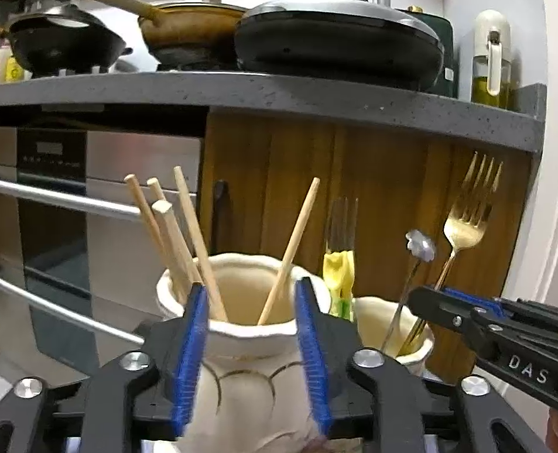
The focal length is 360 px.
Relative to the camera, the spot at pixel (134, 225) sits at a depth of 509 millimetres.
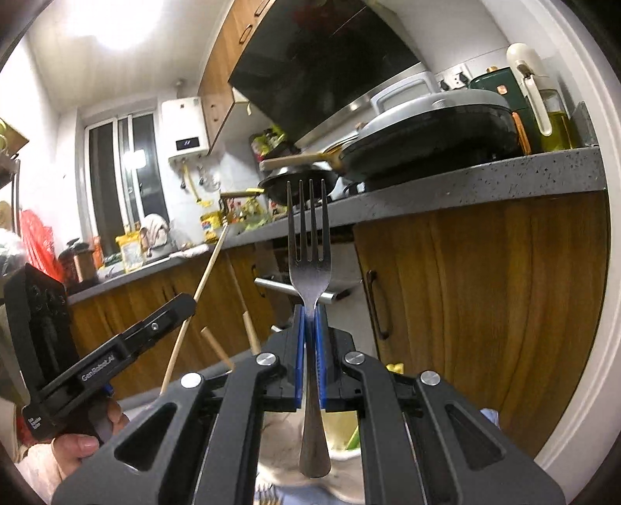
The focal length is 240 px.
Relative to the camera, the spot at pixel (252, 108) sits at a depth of 1202 millimetres.
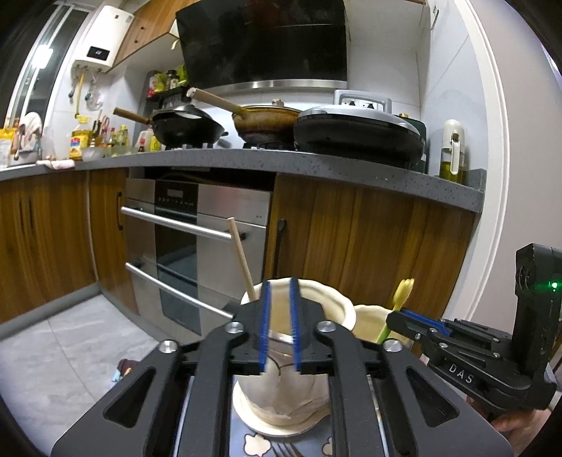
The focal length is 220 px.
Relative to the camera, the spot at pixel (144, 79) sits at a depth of 1087 millimetres.
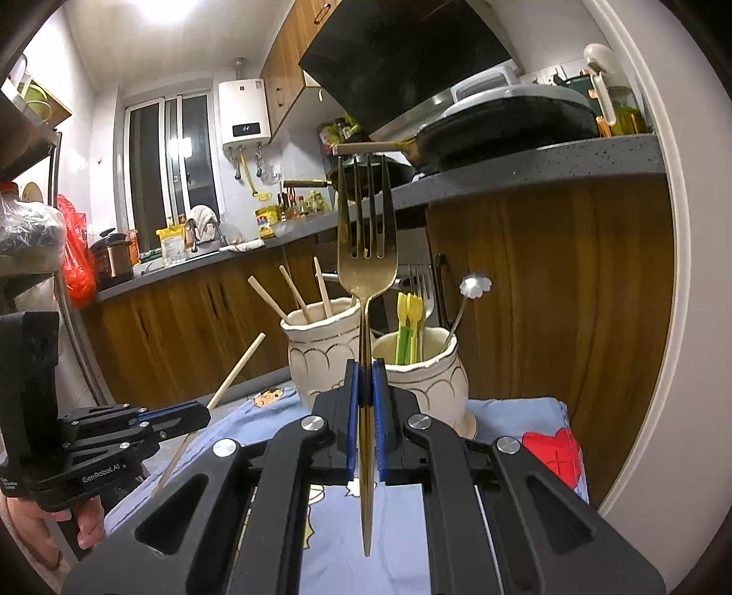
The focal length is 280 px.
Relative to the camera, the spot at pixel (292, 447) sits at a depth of 67 millimetres.
